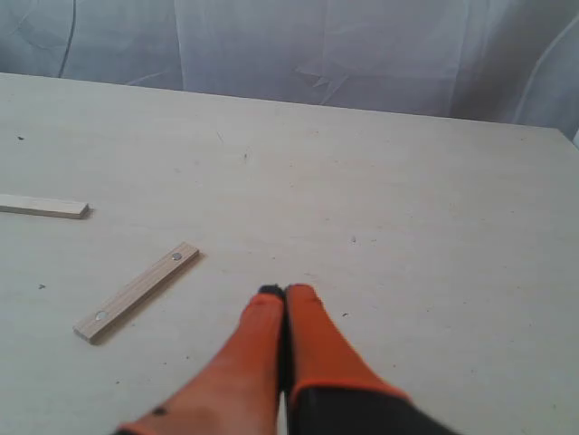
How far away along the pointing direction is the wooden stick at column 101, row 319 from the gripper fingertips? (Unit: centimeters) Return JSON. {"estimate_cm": 16.9}
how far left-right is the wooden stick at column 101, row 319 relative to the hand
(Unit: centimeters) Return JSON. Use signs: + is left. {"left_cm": 13.0}
